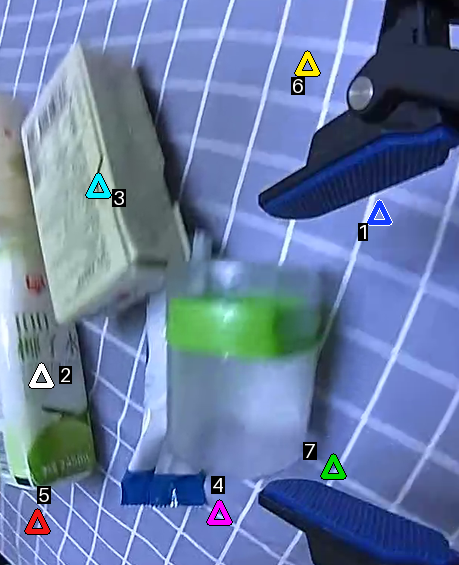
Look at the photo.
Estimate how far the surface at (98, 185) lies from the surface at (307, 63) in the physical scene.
98 mm.
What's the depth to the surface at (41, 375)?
224 mm.
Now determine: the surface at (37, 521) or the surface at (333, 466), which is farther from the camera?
The surface at (37, 521).
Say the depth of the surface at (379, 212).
161 mm.
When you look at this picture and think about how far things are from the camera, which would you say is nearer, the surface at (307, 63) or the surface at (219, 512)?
The surface at (307, 63).
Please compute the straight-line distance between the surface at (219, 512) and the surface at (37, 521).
183 mm.
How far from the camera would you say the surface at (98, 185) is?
179 mm.
